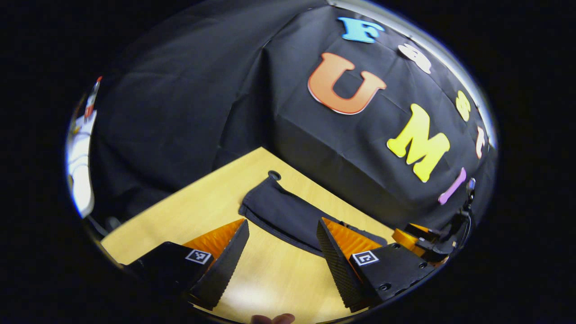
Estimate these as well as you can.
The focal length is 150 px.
[request] Which has the lower depth value, the spot at pixel column 223, row 66 or the jeans seen at column 284, row 211?
[reply] jeans seen at column 284, row 211
[request] What's the depth to the cuffs seen at column 259, row 195 (millimeters)? A rough figure will do. Digits only.
[reply] 370
[request] Which has more distance from the camera: the spot at pixel column 246, row 123 or the spot at pixel column 294, row 83?
[reply] spot at pixel column 246, row 123
[request] The spot at pixel column 309, row 61 vs the spot at pixel column 198, row 221: is the first one nearer the camera?
[reply] Nope.
[request] What is the distance between the camera and the spot at pixel column 388, row 76 (millimeters)? A rough figure will do. Digits only.
[reply] 411
[request] Now find how far the cuffs seen at column 259, row 195 is from the jeans seen at column 284, row 211. In millimeters, please. A rough figure will do. Digits only.
[reply] 82
[request] Can you estimate how far the spot at pixel column 223, row 66 is from the spot at pixel column 294, row 83 (millimeters)? A rough figure will do. Digits only.
[reply] 326
